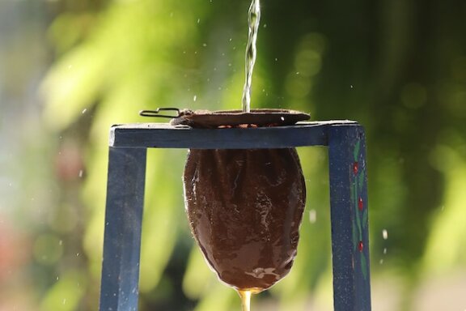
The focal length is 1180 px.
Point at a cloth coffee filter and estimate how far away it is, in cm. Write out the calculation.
Location: (245, 202)
Edges: (235, 112), (255, 289)
Apparent size = √((255 - 235)² + (289 - 112)²) = 178 px
Real size ≈ 15.5 cm
Depth = focal length × real size / apparent size = 1180 × 15.5 / 178 = 102.8 cm
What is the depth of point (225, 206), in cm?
102.5
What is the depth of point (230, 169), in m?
1.025
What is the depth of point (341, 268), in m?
0.997
